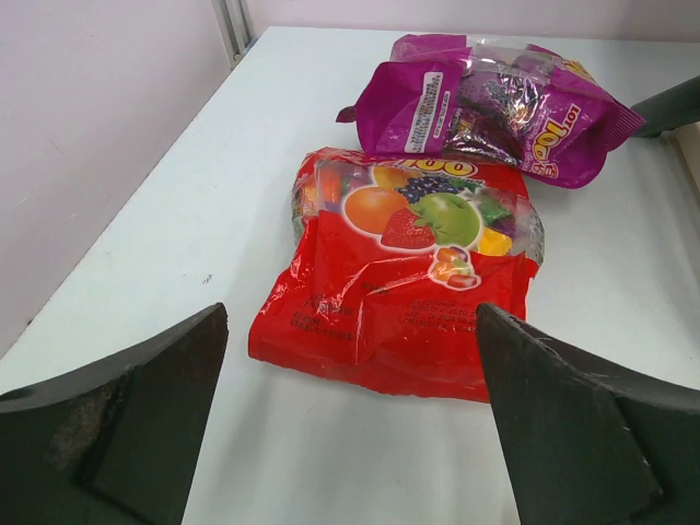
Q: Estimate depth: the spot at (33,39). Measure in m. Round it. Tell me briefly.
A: From the viewpoint of this photo, the spot at (33,39) is 0.30 meters away.
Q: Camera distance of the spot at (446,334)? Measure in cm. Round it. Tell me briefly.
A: The spot at (446,334) is at a depth of 19 centimeters.
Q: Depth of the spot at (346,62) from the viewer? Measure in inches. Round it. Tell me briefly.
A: The z-distance from the camera to the spot at (346,62) is 18 inches.
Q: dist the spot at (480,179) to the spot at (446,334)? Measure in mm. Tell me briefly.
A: The distance of the spot at (480,179) from the spot at (446,334) is about 106 millimeters.
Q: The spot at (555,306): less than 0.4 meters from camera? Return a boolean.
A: true
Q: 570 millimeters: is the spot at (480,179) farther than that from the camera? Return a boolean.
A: false
